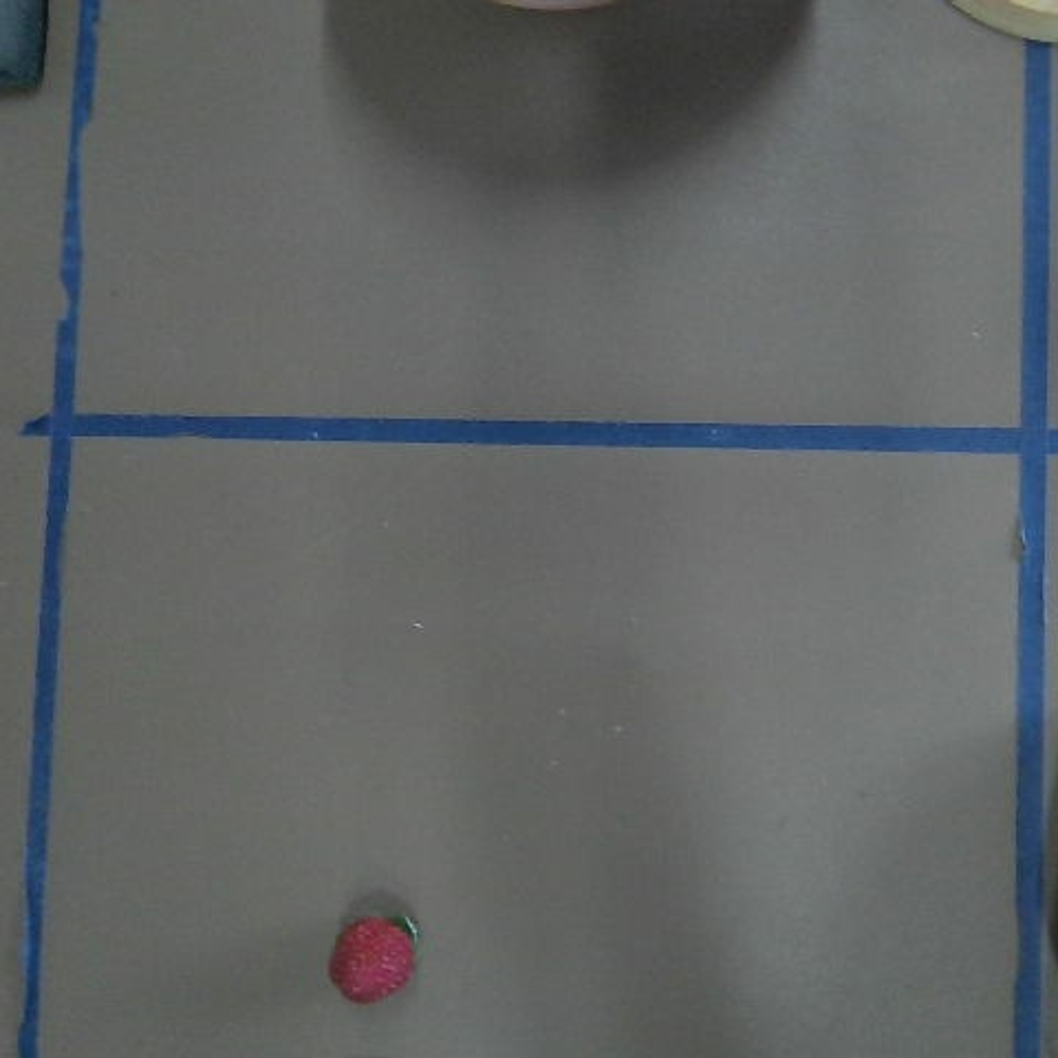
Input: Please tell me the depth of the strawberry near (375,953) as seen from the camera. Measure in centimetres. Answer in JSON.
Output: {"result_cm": 38}
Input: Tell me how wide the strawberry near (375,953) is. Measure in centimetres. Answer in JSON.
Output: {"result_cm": 3}
